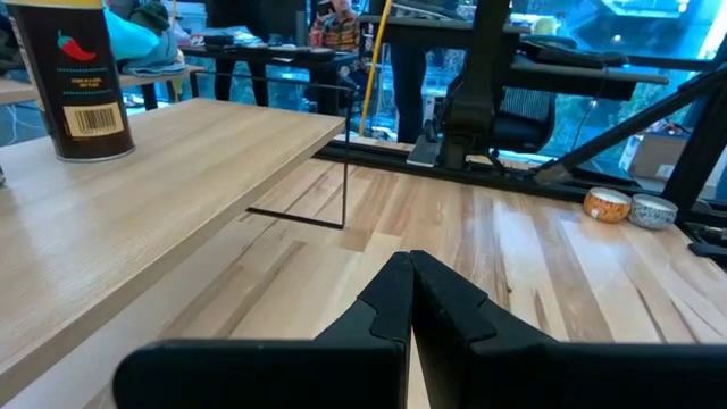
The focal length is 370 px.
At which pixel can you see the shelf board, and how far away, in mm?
(148,193), 217 mm

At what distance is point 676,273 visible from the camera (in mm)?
481

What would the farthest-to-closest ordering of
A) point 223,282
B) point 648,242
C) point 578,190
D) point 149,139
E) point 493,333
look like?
1. point 578,190
2. point 648,242
3. point 223,282
4. point 149,139
5. point 493,333

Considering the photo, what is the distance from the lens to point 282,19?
2.29 m

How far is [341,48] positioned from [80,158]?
207.3 cm

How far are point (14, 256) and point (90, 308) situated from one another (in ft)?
0.18

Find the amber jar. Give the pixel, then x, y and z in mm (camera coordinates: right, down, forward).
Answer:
[85, 80], at (-180, -81, 232)

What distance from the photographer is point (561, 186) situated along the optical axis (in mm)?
662

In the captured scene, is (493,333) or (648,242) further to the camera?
(648,242)

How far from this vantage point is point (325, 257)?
442 mm

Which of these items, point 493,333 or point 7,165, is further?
point 7,165

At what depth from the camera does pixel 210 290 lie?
36.8 cm

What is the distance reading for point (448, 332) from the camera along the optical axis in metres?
0.07

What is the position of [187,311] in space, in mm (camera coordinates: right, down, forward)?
(-166, 97, 339)

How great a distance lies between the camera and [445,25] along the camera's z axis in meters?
0.96

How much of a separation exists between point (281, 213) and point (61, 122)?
0.31m

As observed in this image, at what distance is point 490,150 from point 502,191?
9.6 centimetres

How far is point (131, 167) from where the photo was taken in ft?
0.82

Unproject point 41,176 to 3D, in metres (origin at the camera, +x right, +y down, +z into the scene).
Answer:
(-0.200, -0.019, 0.223)
